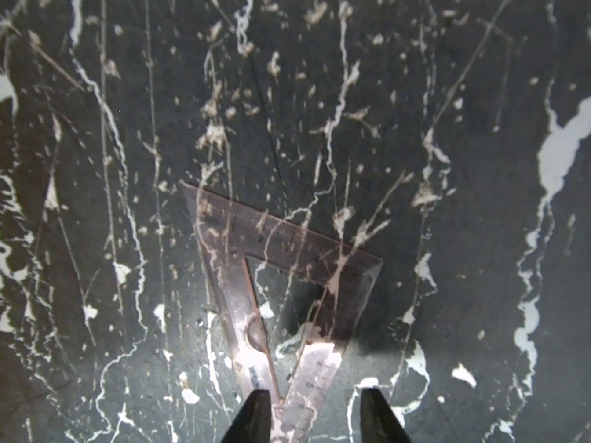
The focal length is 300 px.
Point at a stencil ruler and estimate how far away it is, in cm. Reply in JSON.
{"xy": [239, 233], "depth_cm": 10.2}
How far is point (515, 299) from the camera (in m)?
0.10
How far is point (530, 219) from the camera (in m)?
0.10
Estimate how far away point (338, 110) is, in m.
0.09
